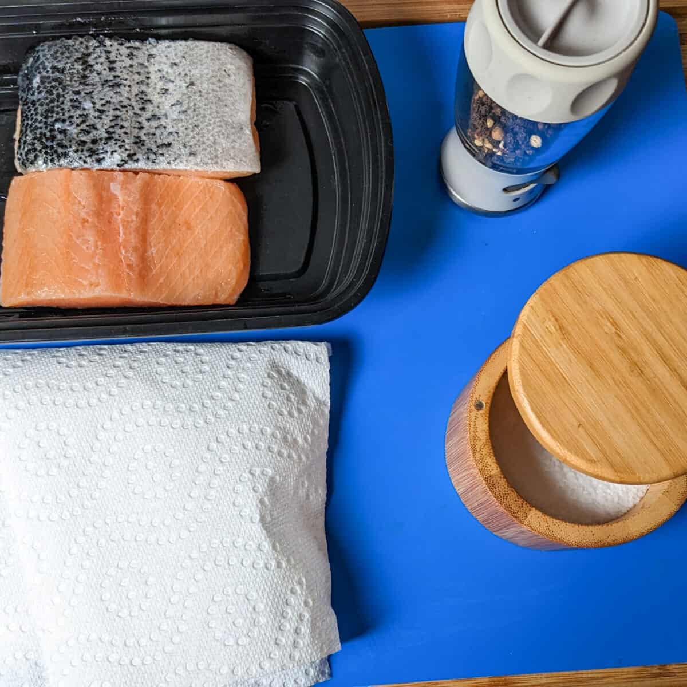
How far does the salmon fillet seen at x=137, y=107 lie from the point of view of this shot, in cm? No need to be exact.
49 cm

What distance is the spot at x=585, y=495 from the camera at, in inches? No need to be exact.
18 in

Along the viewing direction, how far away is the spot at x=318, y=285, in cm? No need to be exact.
50 cm

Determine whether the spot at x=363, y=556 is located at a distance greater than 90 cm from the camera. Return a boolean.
false

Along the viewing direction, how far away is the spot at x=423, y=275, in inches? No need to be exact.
20 in

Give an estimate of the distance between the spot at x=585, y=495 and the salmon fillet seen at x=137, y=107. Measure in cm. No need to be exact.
26 cm

